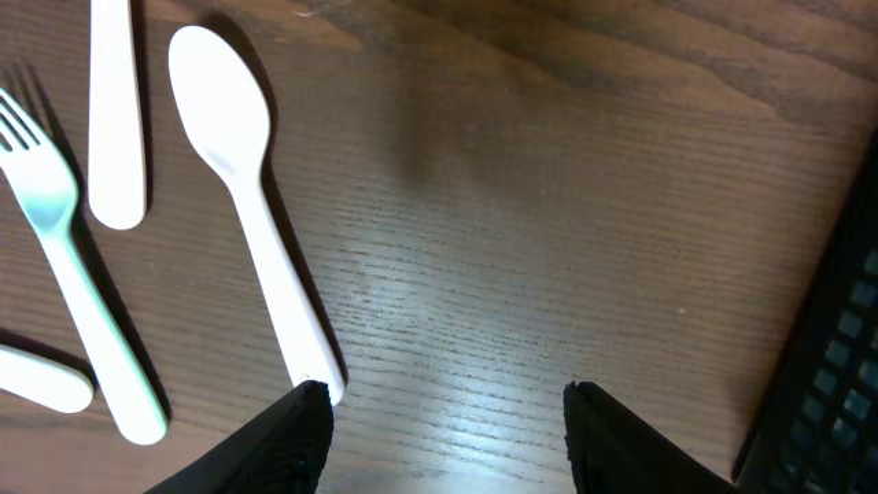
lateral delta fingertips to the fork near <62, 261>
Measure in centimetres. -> 15.6 to the left
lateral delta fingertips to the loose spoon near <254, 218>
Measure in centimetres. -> 7.5 to the left
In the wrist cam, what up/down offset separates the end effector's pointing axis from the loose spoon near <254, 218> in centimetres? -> 0.4 up
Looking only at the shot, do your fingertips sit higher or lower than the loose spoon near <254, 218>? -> lower
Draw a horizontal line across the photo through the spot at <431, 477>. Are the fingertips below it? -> no
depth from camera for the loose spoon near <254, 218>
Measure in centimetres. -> 17.8
